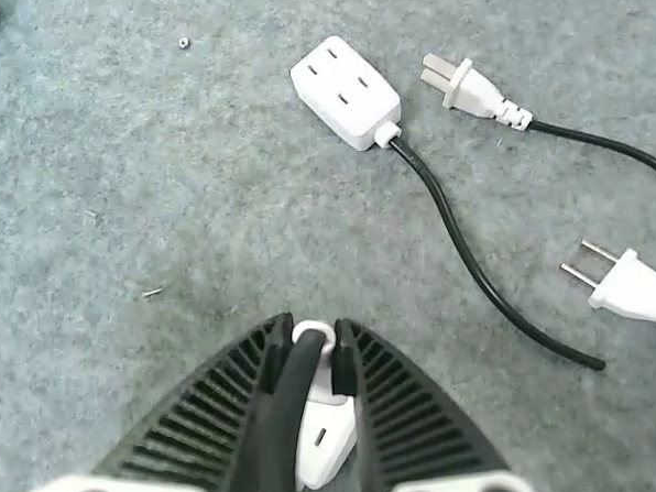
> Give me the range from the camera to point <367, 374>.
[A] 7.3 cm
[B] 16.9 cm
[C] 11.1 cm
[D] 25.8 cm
[C] 11.1 cm
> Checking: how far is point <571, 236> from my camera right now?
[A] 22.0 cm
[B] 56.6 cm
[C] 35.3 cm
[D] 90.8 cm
[A] 22.0 cm
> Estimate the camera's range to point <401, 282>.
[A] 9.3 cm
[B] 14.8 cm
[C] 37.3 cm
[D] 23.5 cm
[D] 23.5 cm
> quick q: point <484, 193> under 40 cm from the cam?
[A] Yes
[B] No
[A] Yes
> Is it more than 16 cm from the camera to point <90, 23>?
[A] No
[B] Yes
[B] Yes
